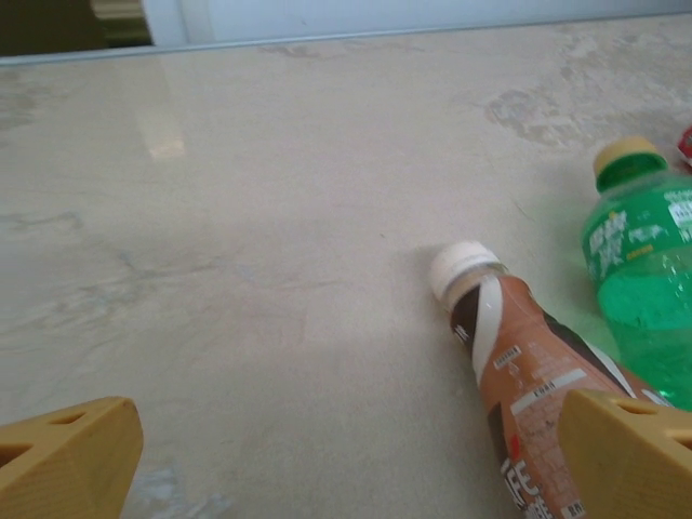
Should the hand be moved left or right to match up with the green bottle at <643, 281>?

Right.

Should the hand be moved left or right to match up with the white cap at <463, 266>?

Right.

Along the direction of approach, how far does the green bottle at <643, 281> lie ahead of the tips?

7.8 cm.

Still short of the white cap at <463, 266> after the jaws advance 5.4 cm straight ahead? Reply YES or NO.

YES.

